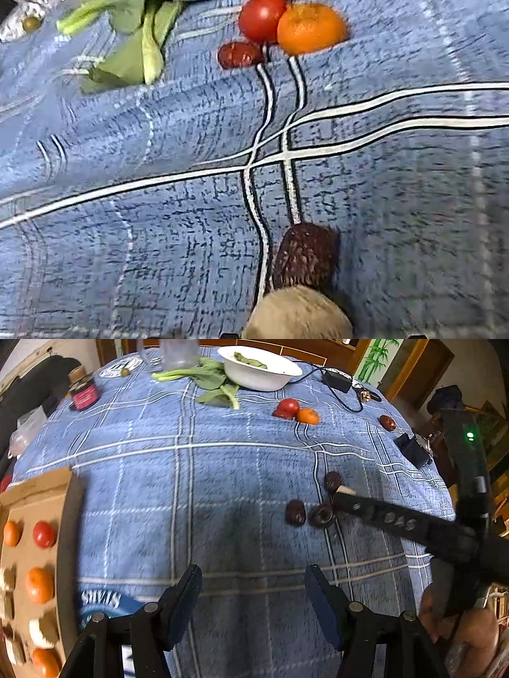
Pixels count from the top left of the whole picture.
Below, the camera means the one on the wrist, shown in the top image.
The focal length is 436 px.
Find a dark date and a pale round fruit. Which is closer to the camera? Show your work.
Dark date: pixel (306, 256), depth ~ 14.5 cm
Pale round fruit: pixel (298, 336), depth ~ 12.3 cm
Comparison: 12.3 < 14.5
Closer: pale round fruit
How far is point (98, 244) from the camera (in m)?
0.194
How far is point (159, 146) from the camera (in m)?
0.209
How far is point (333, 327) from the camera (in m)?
0.126
